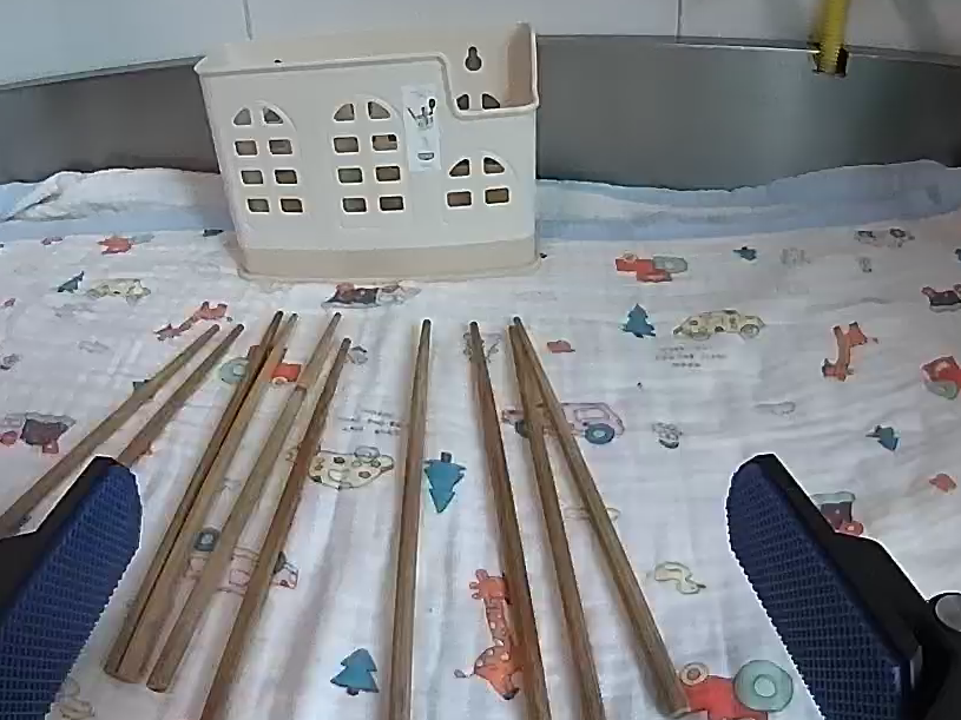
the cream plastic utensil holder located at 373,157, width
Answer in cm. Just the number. 18.7
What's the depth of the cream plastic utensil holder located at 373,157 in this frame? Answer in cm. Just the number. 40.8
